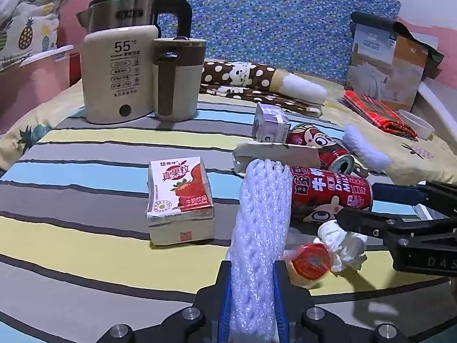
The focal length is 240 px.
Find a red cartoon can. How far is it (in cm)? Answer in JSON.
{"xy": [333, 155], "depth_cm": 26.1}
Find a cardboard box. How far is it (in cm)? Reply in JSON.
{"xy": [387, 64], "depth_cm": 96.5}
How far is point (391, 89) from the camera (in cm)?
106.2
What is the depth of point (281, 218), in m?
0.131
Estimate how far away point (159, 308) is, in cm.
13.8
